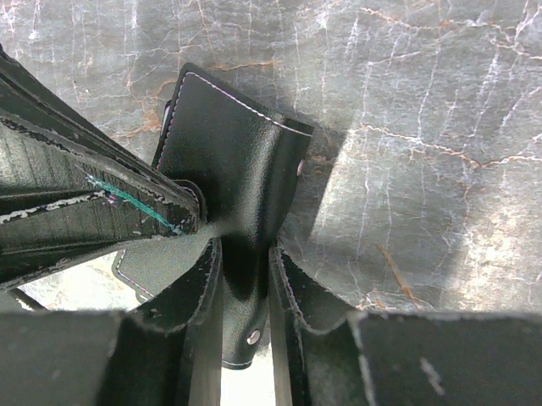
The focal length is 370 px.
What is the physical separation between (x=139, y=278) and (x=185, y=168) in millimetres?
60

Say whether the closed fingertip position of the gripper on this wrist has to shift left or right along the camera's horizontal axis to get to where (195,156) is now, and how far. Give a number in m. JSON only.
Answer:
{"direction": "left", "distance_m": 0.021}

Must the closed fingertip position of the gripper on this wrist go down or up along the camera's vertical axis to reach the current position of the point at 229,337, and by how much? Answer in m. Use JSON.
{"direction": "down", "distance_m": 0.037}

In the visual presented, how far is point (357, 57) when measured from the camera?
0.136 meters

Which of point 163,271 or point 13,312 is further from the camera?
point 163,271

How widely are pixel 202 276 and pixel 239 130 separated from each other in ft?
0.179

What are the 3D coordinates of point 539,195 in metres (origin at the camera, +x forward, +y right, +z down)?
(0.117, 0.083, -0.002)

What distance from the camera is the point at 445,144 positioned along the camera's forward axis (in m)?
0.127

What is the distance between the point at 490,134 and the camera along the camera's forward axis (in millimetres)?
121

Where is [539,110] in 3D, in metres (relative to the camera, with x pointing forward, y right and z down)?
(0.116, 0.082, -0.028)

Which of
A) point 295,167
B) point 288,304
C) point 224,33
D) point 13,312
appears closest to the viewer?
point 13,312

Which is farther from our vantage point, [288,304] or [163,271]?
[163,271]

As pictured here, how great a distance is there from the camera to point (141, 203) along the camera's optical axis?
0.121m

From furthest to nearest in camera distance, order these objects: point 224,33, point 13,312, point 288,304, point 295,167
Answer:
point 224,33 → point 295,167 → point 288,304 → point 13,312

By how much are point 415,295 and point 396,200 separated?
35 mm

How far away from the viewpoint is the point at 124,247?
0.416 ft

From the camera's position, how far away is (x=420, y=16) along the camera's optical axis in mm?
126

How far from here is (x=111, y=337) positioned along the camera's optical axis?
0.033 metres

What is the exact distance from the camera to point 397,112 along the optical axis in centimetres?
13.2

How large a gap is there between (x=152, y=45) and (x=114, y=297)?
13.4 centimetres

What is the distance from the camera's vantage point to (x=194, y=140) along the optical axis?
0.469 ft

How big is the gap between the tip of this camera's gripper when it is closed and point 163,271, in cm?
4.3

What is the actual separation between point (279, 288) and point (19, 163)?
82mm

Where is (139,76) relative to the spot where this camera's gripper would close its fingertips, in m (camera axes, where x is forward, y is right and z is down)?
(0.029, -0.056, -0.080)

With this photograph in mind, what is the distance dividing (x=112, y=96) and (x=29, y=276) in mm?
109

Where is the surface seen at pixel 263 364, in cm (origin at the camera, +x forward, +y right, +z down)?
(16.3, -0.3, 7.2)
